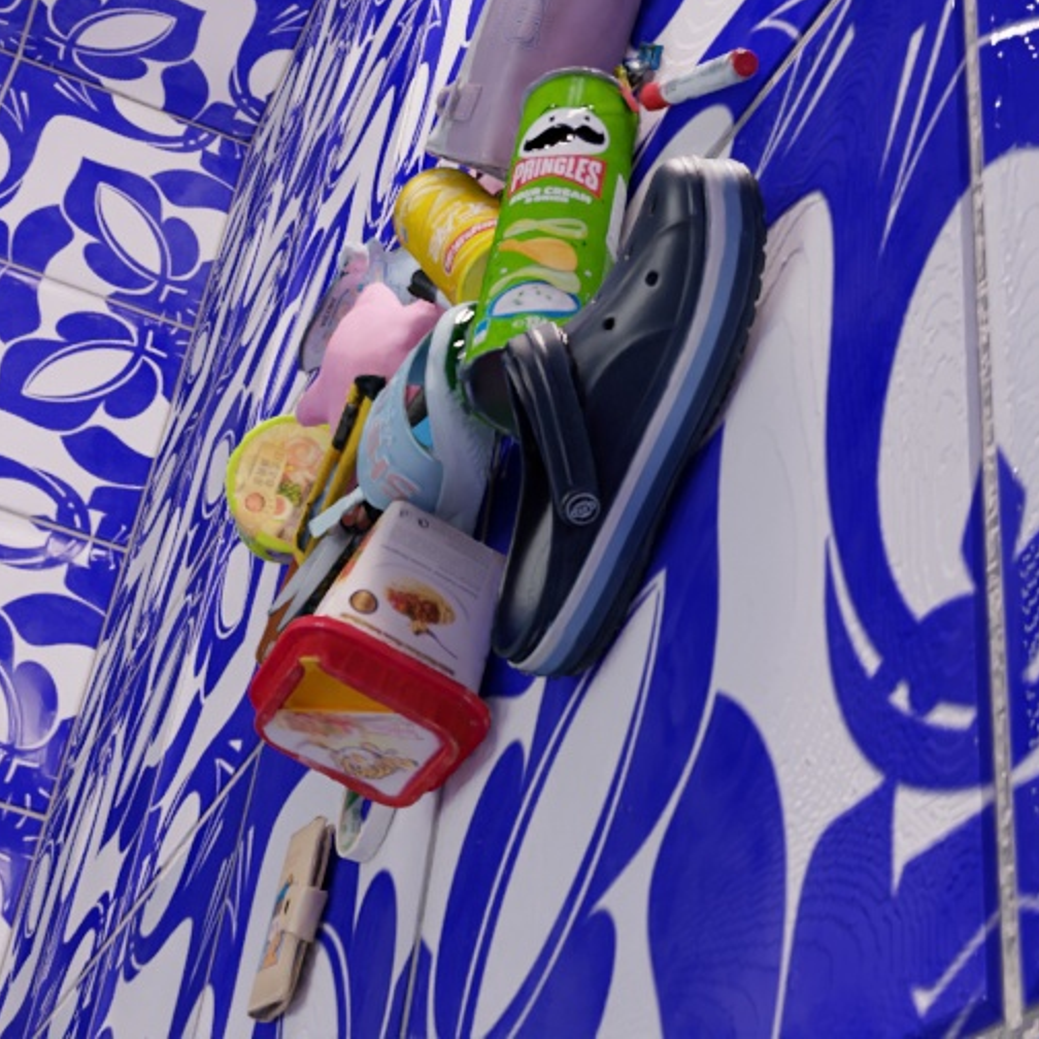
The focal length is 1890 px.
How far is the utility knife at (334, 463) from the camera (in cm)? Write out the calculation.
Edges: (378, 375), (301, 553)
Real span across the view ≈ 13.2 cm
Span in the image = √((378 - 301)² + (553 - 375)²) = 194 px
Distance = focal length · real span / span in the image = 1890 · 13.2 / 194 = 128.6 cm
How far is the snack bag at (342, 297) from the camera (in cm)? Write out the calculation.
Edges: (297, 369), (431, 285)
Real span across the view ≈ 12.2 cm
Span in the image = √((431 - 297)² + (369 - 285)²) = 158 px
Distance = focal length · real span / span in the image = 1890 · 12.2 / 158 = 145.9 cm
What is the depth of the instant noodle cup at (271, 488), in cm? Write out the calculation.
Edges: (293, 416), (250, 551)
Real span across the view ≈ 11.5 cm
Span in the image = √((293 - 250)² + (551 - 416)²) = 142 px
Distance = focal length · real span / span in the image = 1890 · 11.5 / 142 = 153.1 cm
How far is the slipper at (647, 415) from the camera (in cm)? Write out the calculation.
Edges: (730, 160), (501, 662)
Real span across the view ≈ 24.9 cm
Span in the image = √((730 - 501)² + (662 - 160)²) = 552 px
Distance = focal length · real span / span in the image = 1890 · 24.9 / 552 = 85.3 cm
